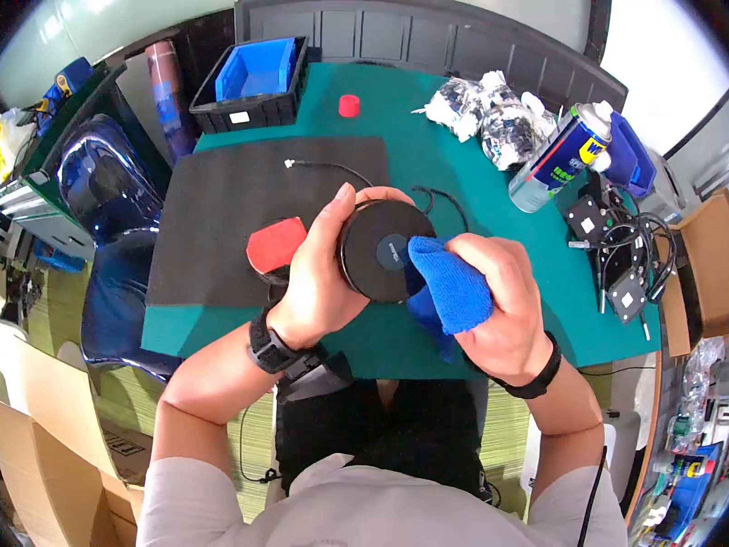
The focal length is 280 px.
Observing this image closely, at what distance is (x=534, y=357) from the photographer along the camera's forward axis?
201 mm

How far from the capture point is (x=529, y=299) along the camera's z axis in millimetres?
160

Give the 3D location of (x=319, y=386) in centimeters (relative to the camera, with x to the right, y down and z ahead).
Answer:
(-4.2, 10.5, 24.4)

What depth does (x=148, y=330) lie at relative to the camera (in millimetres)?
280

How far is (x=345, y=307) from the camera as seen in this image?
22.2 cm

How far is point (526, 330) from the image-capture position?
160 millimetres

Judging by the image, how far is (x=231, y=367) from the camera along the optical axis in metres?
0.22

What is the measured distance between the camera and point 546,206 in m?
0.40

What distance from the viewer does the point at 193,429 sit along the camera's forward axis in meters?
0.22

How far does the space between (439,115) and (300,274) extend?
0.37 m

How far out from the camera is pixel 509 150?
0.36 metres

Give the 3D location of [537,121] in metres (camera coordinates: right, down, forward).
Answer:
(0.282, -0.252, 0.345)

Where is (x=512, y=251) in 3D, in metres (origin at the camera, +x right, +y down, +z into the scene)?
(0.096, -0.015, 0.164)
